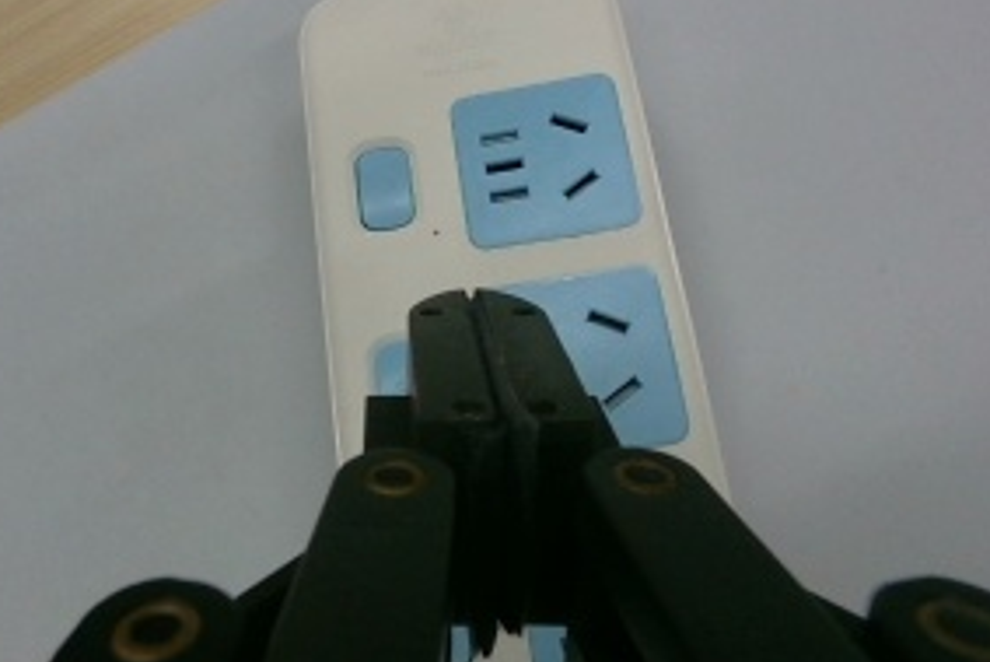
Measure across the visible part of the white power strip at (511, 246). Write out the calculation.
Physical size ≈ 6.9 cm
Opposite edges: (323, 284), (662, 216)
Apparent size = √((662 - 323)² + (284 - 216)²) = 346 px
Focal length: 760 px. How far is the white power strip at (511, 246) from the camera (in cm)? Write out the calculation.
Depth = focal length × physical size / apparent size = 760 × 6.9 / 346 = 15.2 cm
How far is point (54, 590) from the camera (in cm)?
17.7
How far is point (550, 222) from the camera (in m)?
0.150
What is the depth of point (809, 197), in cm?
17.6
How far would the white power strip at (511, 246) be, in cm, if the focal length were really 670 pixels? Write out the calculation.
Depth = focal length × physical size / apparent size = 670 × 6.9 / 346 = 13.4 cm
